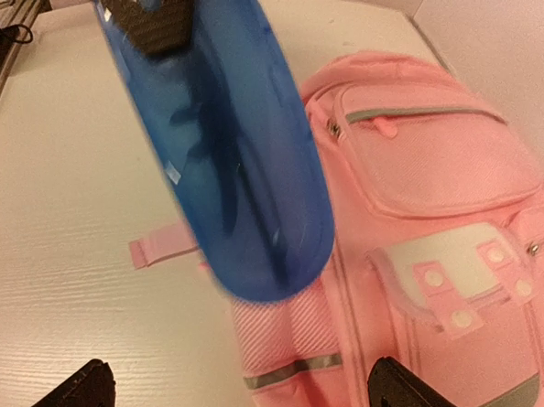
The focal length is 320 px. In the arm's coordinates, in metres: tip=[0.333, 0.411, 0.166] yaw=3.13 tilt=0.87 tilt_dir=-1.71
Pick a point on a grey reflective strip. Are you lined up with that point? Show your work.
Grey reflective strip: pixel (333, 360)
Where the gripper would land if lowered vertically: (218, 358)
Offset right in the image ≈ 0.077 m
Offset up in the image ≈ -0.002 m
Image right, in the arm's axes = (cos(yaw), sin(yaw)) = (cos(3.13), sin(3.13)) = (-1.000, 0.012)
Image up, in the arm's axes = (-sin(yaw), cos(yaw)) = (-0.012, -1.000)
Move = offset right × image right + offset up × image up = 0.077 × (-1.000, 0.012) + (-0.002) × (-0.012, -1.000) = (-0.077, 0.003) m
New position = tip + move = (0.333, 0.411) + (-0.077, 0.003) = (0.256, 0.414) m
Length of the move = √((-0.077)² + 0.003²) = 0.077 m
Lined up (within 0.02 m)? 0.077 ≥ 0.02, so no
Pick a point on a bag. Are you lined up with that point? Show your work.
Bag: pixel (429, 283)
Where the gripper would land if lowered vertically: (218, 358)
Offset right in the image ≈ 0.115 m
Offset up in the image ≈ 0.038 m
Image right, in the arm's axes = (cos(yaw), sin(yaw)) = (cos(3.13), sin(3.13)) = (-1.000, 0.012)
Image up, in the arm's axes = (-sin(yaw), cos(yaw)) = (-0.012, -1.000)
Move = offset right × image right + offset up × image up = 0.115 × (-1.000, 0.012) + 0.038 × (-0.012, -1.000) = (-0.115, -0.037) m
New position = tip + move = (0.333, 0.411) + (-0.115, -0.037) = (0.218, 0.374) m
Length of the move = √((-0.115)² + (-0.037)²) = 0.121 m
Lined up (within 0.02 m)? 0.121 ≥ 0.02, so no
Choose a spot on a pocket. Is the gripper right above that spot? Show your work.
Pocket: pixel (429, 151)
Where the gripper would land if lowered vertically: (218, 358)
Offset right in the image ≈ 0.152 m
Offset up in the image ≈ 0.145 m
Image right, in the arm's axes = (cos(yaw), sin(yaw)) = (cos(3.13), sin(3.13)) = (-1.000, 0.012)
Image up, in the arm's axes = (-sin(yaw), cos(yaw)) = (-0.012, -1.000)
Move = offset right × image right + offset up × image up = 0.152 × (-1.000, 0.012) + 0.145 × (-0.012, -1.000) = (-0.154, -0.143) m
New position = tip + move = (0.333, 0.411) + (-0.154, -0.143) = (0.179, 0.268) m
Length of the move = √((-0.154)² + (-0.143)²) = 0.210 m
Lined up (within 0.02 m)? 0.210 ≥ 0.02, so no
